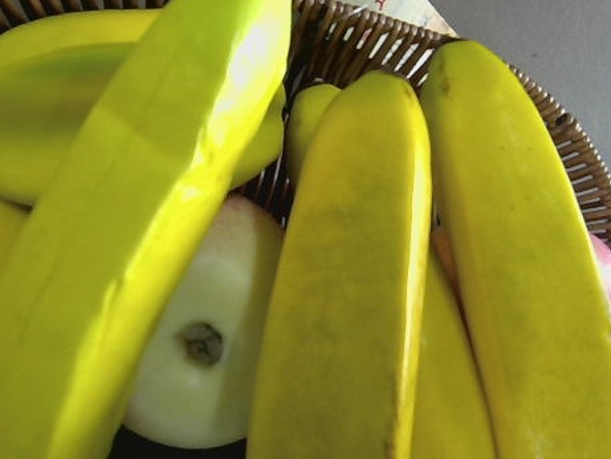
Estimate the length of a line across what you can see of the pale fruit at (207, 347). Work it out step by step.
Physical size ≈ 7.4 cm
Edges: (179, 446), (250, 203)
Apparent size = √((250 − 179)² + (446 − 203)²) = 253 px
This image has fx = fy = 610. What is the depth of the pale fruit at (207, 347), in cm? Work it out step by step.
Distance from the camera = focal length × physical size ÷ apparent size = 610 × 7.4 ÷ 253 = 17.8 cm
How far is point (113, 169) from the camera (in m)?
0.142
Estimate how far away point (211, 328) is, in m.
0.172
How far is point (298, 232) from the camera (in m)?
0.159
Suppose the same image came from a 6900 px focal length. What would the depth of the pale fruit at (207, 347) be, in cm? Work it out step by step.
Distance from the camera = focal length × physical size ÷ apparent size = 6900 × 7.4 ÷ 253 = 201.8 cm
